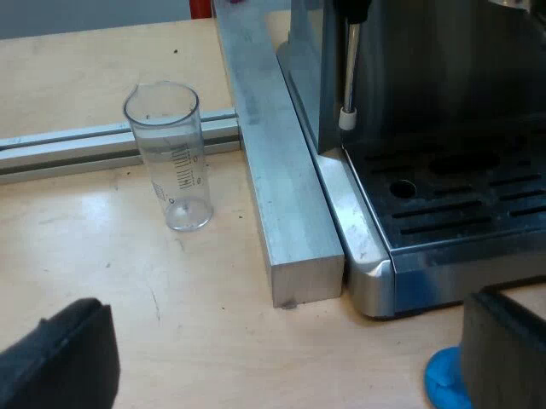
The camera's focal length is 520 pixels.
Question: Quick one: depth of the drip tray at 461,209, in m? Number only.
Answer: 0.359

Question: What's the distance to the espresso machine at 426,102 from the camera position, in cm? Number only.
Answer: 39.1

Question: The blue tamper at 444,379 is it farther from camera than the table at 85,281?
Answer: no

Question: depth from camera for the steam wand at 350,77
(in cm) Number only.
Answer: 35.7

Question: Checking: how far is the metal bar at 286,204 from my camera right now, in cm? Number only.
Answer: 37.4

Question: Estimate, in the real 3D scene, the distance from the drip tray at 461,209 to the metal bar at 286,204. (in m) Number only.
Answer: 0.122

